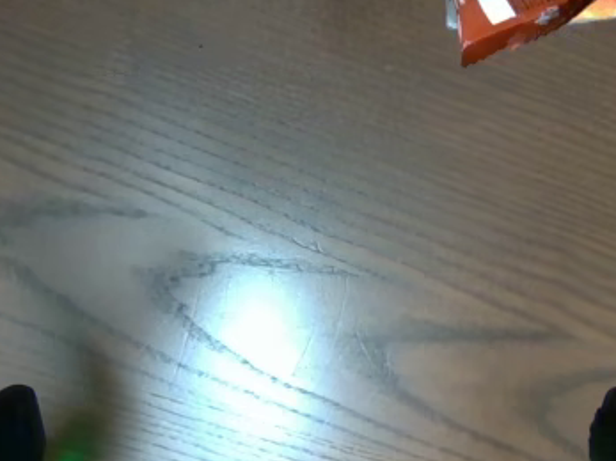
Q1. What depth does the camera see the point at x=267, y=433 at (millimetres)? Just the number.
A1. 321

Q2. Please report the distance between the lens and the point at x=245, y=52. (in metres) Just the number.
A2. 0.25

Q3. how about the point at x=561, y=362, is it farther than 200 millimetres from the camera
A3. Yes.

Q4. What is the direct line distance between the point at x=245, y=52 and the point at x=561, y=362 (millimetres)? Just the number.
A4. 226

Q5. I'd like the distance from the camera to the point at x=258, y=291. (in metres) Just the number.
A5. 0.29

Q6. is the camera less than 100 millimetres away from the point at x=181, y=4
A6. No.

